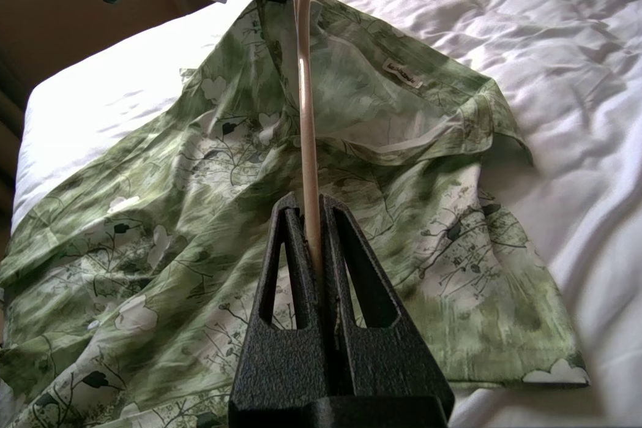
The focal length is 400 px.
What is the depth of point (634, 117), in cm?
40.0
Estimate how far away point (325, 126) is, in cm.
44.3
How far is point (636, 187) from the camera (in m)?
0.355
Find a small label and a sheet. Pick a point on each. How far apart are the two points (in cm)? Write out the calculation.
Small label: pixel (391, 66), depth ≈ 44.7 cm
Sheet: pixel (574, 59), depth ≈ 46.4 cm
Difference across the image ≈ 22.4 cm
Depth difference = 46.4 - 44.7 = 1.7 cm
Total distance = √(difference across the image² + depth difference²) = √(22.4² + 1.7²) = 22.5 cm
